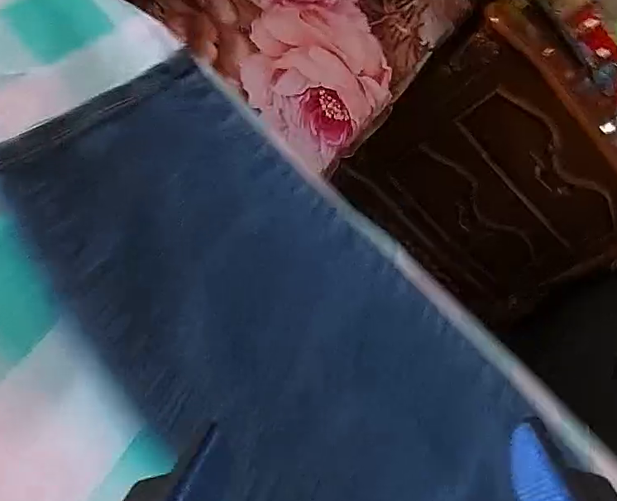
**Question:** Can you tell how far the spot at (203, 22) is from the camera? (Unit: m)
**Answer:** 0.477

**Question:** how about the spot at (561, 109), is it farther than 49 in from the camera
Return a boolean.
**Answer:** false

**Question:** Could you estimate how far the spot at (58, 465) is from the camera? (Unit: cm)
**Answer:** 18.1

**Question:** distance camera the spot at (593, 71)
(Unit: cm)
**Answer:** 78.5

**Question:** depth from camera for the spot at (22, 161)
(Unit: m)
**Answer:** 0.225

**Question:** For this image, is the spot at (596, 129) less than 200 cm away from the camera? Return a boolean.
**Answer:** true

